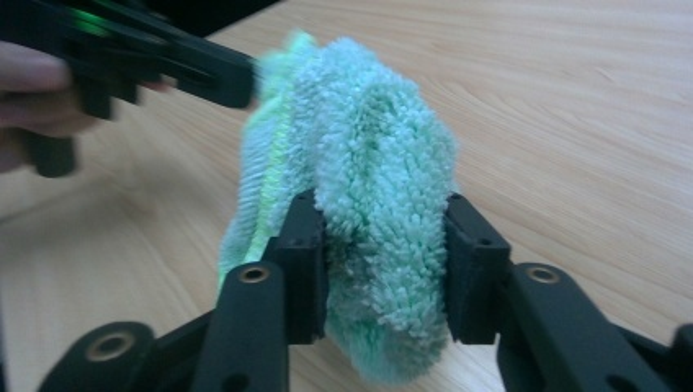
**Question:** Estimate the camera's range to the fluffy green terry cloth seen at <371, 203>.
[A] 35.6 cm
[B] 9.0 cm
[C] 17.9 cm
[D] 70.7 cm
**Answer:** [B]

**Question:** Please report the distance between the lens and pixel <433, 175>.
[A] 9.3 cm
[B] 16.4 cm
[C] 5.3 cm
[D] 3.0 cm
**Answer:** [A]

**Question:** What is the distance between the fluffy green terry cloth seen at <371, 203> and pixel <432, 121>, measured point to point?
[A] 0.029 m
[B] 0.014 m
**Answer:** [A]

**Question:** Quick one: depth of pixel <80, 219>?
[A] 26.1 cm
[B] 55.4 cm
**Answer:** [A]

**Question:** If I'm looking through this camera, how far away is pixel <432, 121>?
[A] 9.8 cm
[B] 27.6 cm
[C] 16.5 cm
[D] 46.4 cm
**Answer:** [A]

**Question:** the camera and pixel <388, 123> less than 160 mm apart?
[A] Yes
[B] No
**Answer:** [A]

